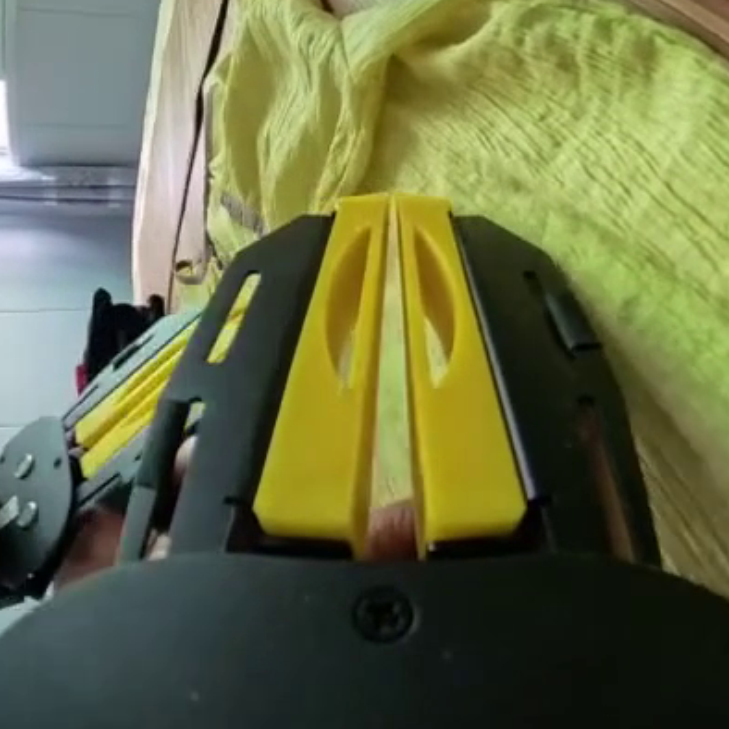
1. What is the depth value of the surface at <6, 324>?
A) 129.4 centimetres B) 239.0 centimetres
B
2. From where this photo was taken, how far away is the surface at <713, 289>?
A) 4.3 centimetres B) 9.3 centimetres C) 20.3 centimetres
B
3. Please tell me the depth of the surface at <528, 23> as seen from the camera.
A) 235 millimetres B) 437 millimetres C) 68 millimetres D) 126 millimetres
D
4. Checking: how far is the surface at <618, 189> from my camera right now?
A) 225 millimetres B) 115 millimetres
B
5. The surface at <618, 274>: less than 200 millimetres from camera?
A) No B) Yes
B
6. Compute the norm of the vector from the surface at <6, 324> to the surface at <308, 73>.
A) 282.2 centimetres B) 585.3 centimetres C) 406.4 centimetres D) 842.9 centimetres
A
